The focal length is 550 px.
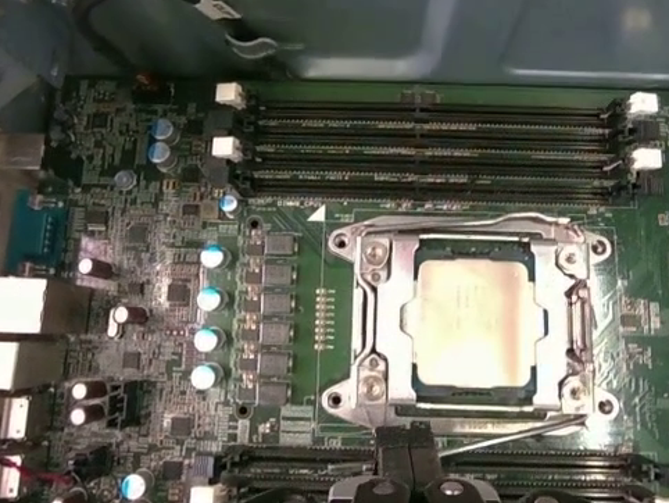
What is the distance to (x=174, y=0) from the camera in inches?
6.63

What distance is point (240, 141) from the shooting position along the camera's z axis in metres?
0.196

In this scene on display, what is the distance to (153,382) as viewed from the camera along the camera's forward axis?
19.8 cm

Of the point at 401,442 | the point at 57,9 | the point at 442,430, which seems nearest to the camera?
the point at 401,442

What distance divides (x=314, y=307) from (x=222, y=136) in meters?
0.068

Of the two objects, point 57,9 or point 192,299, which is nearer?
point 57,9

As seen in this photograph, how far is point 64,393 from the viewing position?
19.9 cm

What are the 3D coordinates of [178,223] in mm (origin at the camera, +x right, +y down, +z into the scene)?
(-57, -11, 206)

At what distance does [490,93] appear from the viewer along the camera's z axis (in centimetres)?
20.5

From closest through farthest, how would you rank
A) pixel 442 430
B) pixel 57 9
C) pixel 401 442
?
pixel 401 442 → pixel 57 9 → pixel 442 430

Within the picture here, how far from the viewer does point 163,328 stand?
20.1 centimetres

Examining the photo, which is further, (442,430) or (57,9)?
(442,430)

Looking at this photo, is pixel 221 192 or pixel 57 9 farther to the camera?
pixel 221 192

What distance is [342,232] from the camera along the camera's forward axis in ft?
0.657

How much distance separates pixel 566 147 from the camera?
0.197 metres

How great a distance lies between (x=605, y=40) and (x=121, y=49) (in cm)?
16.5

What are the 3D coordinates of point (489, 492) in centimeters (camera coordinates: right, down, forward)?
(3.1, 4.9, 11.0)

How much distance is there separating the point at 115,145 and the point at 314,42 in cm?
8.5

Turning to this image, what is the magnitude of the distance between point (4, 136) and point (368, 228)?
0.125 m

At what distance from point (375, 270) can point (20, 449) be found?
0.129 meters

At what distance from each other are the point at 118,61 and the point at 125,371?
10.7 cm

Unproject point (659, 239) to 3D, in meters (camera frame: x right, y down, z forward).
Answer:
(0.120, -0.004, 0.194)

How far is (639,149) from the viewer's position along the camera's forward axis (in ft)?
0.599
